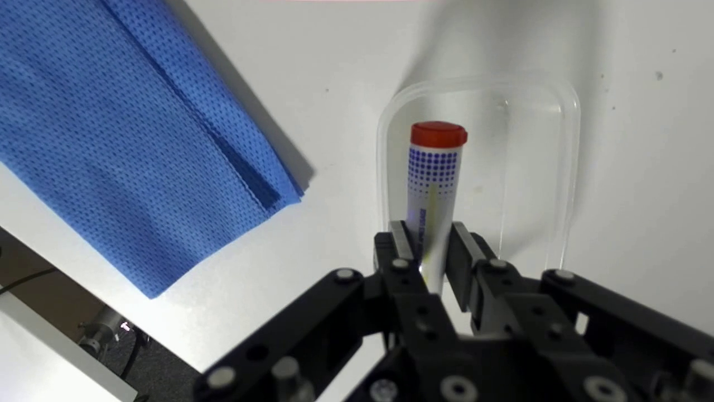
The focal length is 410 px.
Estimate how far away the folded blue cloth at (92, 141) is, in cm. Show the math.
Physical size ≈ 13.0 cm
Opposite edges: (30, 188), (207, 58)
Size in pixels = √((207 − 30)² + (188 − 58)²) = 220 px
Distance from the camera = focal length × physical size ÷ size in pixels = 410 × 13.0 ÷ 220 = 24.2 cm
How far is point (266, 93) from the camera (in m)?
0.246
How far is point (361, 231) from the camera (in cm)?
28.8
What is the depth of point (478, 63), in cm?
25.5
